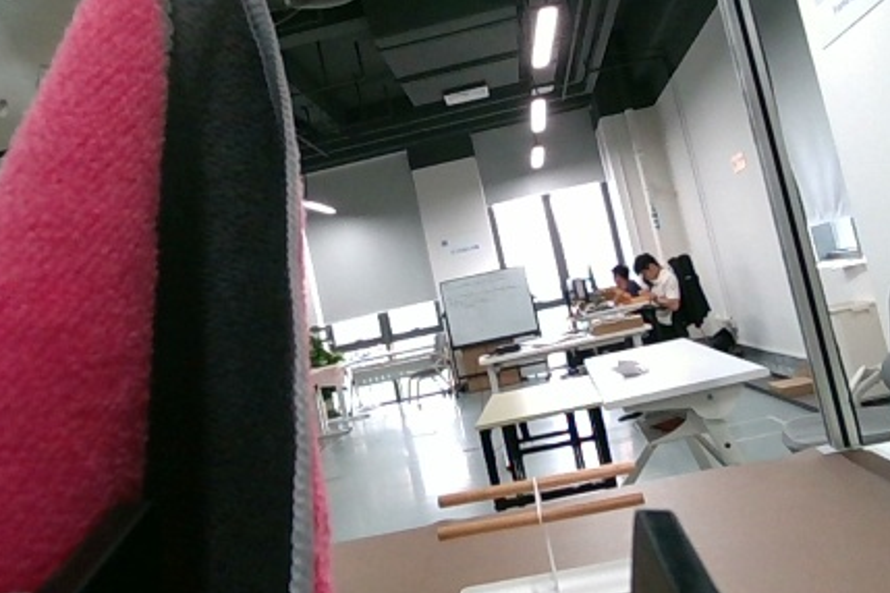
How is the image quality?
Slightly soft and grainy, with overexposed windows
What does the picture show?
A tilted view of an office-like room with tables, a whiteboard and seated people, partly blocked by pink and dark fabric up close.
Measure the sideways offset of the cloth at column 79, row 332 from the jaws. Report lengths in m.
0.057 left
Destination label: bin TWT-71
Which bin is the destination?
TWT-71
How far is the cloth at column 79, row 332 displaced vertically from the end effector's aim, in the end effector frame, in m?
0.044 up
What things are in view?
Pink and dark fabric, wooden rods, tables, whiteboard, people, windows, lights
